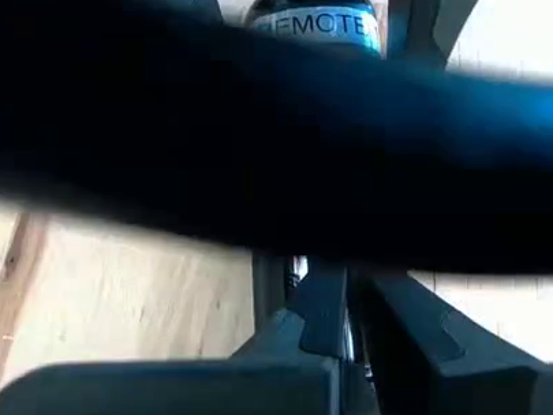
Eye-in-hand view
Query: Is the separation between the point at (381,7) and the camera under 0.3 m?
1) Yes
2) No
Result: 1) Yes
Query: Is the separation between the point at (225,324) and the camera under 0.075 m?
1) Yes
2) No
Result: 2) No
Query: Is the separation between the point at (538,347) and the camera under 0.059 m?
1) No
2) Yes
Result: 1) No
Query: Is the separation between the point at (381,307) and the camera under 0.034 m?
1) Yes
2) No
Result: 2) No
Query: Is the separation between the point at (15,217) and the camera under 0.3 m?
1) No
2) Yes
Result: 2) Yes
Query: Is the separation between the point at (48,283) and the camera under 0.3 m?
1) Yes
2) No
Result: 1) Yes
